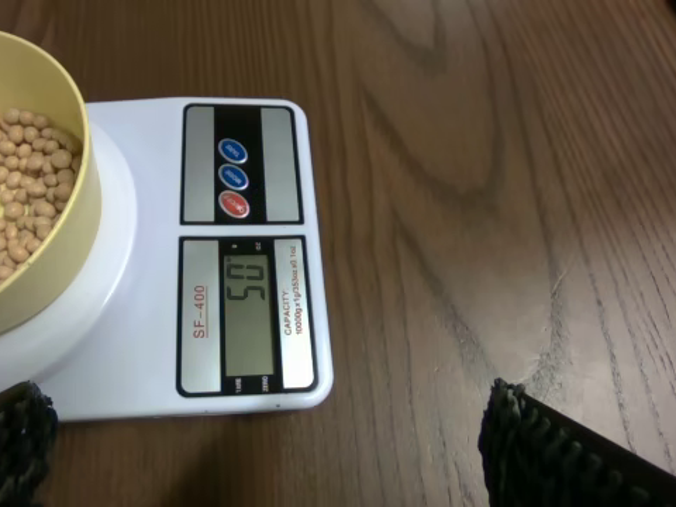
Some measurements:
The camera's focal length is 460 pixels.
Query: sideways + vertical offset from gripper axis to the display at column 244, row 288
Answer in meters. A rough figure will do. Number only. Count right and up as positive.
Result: -0.01, -0.03
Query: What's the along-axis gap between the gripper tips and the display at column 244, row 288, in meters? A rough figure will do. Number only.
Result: 0.10
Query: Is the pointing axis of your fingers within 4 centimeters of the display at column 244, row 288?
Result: Yes
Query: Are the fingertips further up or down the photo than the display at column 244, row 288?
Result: Down
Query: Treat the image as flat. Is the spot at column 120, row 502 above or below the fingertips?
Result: Below
